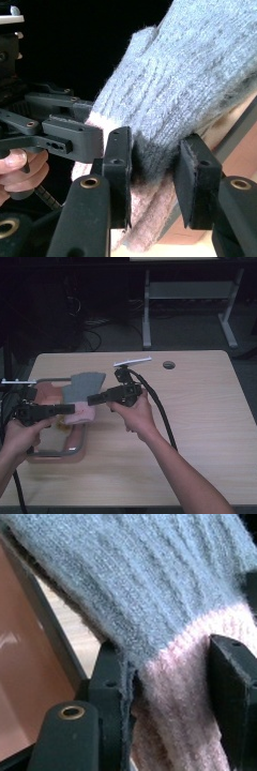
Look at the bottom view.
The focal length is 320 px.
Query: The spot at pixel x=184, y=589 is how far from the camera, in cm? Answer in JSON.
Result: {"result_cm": 10.0}
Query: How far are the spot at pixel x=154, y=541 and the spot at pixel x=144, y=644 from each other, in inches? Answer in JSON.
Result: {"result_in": 1.4}
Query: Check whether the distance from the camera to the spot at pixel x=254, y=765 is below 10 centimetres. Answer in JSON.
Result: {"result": true}
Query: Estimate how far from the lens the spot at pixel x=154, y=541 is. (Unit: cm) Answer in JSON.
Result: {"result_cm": 10.2}
